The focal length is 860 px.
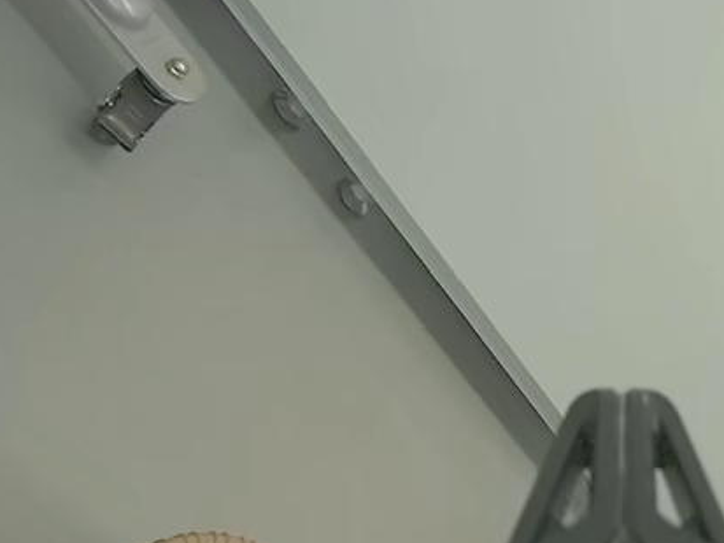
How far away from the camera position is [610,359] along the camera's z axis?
770 millimetres

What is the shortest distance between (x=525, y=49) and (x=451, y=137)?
0.323 feet

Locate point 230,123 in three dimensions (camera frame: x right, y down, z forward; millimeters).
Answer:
(-103, -122, 787)

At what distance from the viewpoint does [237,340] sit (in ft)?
2.271

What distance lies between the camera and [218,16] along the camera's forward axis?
79.0 centimetres

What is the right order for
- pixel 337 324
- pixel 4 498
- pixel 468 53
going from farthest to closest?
pixel 337 324, pixel 468 53, pixel 4 498

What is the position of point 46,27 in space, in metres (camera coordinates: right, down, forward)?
(-0.211, -0.168, 0.687)

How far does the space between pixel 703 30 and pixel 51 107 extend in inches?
17.94

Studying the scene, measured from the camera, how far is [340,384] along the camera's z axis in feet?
2.458

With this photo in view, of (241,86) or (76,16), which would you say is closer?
(76,16)

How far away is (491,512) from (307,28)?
1.506 ft

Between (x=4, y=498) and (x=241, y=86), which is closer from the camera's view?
(x=4, y=498)

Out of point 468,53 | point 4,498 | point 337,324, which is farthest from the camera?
point 337,324

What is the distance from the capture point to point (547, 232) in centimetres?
72.9

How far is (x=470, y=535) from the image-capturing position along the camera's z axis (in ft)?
2.558

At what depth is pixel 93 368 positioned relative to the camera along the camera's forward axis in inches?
23.65

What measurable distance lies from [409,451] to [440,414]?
64 millimetres

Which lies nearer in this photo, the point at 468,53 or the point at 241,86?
the point at 468,53

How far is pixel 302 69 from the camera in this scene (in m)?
0.746

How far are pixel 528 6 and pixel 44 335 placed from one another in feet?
1.296

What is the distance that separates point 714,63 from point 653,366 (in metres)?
0.285

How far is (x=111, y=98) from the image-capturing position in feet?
2.117

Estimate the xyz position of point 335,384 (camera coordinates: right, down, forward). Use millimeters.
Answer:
(-20, 95, 743)
